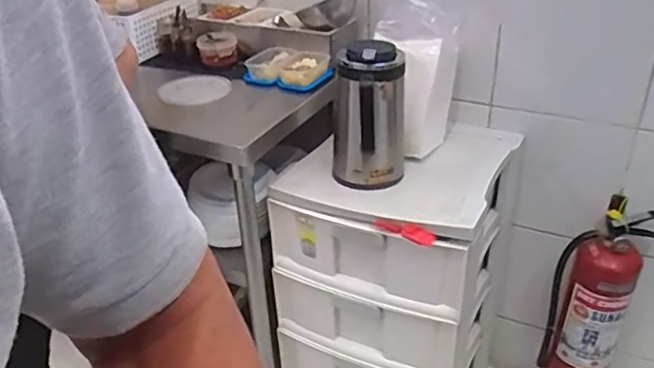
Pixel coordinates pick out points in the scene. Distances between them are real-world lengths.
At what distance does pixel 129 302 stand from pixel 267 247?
960 mm

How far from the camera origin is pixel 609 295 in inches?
53.96

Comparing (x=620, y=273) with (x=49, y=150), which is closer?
(x=49, y=150)

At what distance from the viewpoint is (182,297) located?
318 millimetres

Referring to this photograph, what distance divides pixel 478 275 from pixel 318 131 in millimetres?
546

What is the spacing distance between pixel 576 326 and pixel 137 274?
1372mm

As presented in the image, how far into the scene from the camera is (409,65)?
1.146 m

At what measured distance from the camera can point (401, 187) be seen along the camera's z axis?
4.029ft

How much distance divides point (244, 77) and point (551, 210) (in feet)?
2.636

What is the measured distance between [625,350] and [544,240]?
37.6cm

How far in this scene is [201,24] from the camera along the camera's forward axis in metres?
1.385

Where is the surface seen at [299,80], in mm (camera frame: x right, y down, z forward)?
(-58, -215, 1235)

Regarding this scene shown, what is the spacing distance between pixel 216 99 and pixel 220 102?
32mm

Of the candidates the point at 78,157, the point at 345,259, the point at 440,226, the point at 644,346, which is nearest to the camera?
the point at 78,157

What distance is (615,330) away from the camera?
4.628 feet

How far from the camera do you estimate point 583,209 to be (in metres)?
1.412

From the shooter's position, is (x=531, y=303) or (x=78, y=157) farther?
(x=531, y=303)

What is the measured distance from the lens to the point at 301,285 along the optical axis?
125.0cm

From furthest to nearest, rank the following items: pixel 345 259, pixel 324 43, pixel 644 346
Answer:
pixel 644 346
pixel 324 43
pixel 345 259

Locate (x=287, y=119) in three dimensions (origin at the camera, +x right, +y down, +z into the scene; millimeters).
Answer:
(-82, -135, 1241)

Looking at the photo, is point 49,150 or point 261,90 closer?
point 49,150

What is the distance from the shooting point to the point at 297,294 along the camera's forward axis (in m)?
1.271

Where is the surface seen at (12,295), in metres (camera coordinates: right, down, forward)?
(-0.107, 0.038, 0.202)
